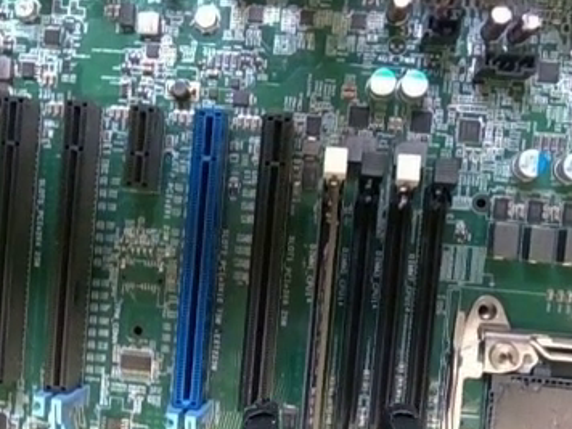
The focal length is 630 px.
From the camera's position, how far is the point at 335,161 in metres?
0.18

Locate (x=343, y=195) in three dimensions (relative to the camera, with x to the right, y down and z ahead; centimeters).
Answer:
(1.6, -0.5, 18.3)

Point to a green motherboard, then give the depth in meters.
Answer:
[153, 290], 0.198 meters

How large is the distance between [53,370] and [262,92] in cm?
10.7

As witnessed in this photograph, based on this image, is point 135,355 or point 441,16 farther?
point 135,355

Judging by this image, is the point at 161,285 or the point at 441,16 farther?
the point at 161,285

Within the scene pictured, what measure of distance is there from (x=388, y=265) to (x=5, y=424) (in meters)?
0.13

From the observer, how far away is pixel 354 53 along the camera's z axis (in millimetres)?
196

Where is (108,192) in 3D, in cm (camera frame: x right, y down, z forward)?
(-5.6, -0.7, 20.0)

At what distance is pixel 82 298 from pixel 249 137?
73mm

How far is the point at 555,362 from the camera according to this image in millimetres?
188

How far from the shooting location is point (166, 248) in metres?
0.20

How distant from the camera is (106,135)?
201 millimetres

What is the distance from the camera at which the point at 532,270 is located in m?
0.19

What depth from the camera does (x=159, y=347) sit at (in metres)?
0.20

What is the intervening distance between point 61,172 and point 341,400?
0.361 feet

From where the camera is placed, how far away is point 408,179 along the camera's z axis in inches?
6.87
